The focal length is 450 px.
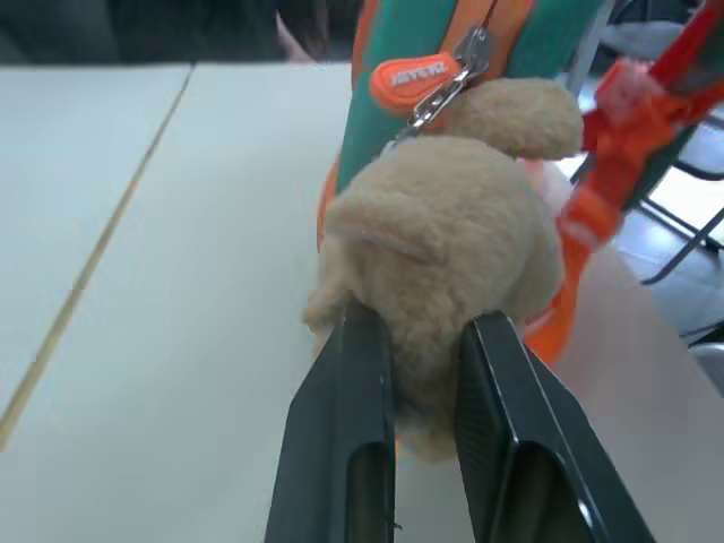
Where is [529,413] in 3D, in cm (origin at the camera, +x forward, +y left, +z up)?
(6.3, -2.4, -2.0)

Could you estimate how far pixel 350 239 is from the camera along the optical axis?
8.4 centimetres

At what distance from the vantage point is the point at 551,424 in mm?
62

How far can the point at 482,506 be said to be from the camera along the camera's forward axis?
0.067 metres

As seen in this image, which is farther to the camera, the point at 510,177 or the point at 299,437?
the point at 510,177

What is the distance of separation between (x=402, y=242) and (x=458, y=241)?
0.033 feet

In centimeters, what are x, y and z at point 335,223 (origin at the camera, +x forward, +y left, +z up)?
(8.5, 0.5, 0.9)

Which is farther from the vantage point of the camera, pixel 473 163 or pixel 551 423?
pixel 473 163

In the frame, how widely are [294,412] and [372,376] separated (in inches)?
0.51

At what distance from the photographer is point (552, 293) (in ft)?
0.319

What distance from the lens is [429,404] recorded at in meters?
0.080

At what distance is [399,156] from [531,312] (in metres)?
0.043

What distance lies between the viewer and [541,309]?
0.320 ft

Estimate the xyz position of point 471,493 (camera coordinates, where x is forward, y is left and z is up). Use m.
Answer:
(0.072, -0.018, -0.036)

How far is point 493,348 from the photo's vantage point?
0.070 m

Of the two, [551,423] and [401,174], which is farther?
[401,174]

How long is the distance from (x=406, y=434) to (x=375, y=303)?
26mm

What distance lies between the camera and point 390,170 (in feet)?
0.288

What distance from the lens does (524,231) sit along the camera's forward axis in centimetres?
8.5
